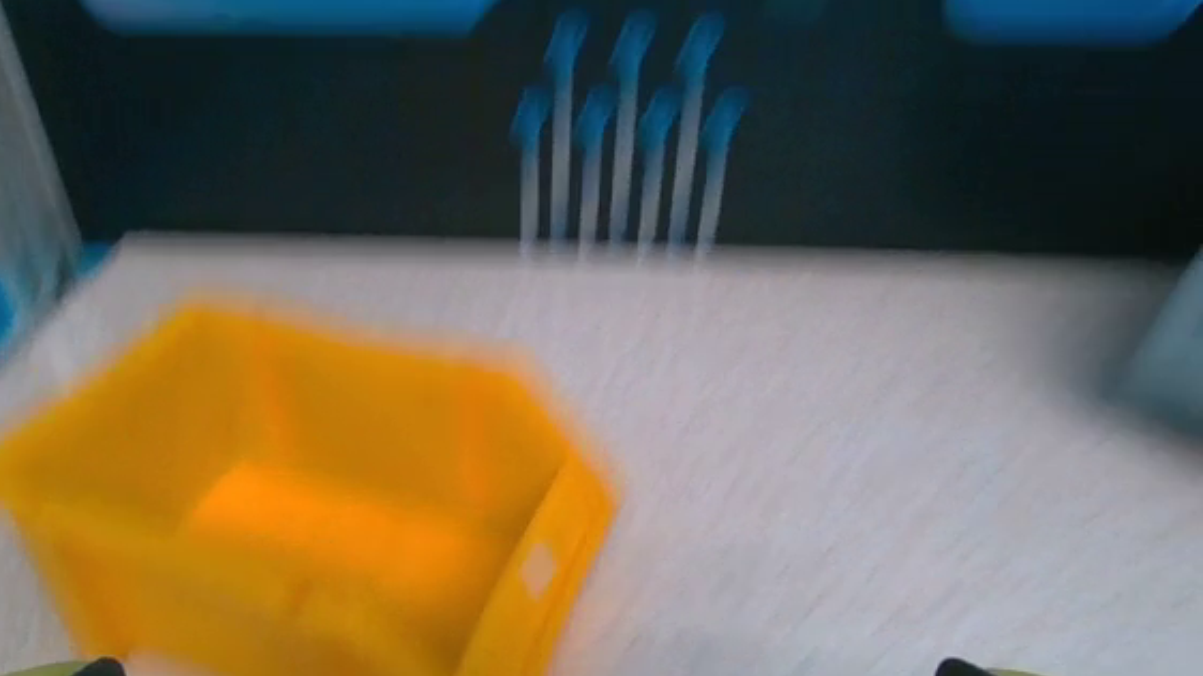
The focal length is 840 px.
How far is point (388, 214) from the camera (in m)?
0.53
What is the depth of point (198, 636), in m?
0.26
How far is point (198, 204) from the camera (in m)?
0.53
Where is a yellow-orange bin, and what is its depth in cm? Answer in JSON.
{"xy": [343, 523], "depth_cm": 33.3}
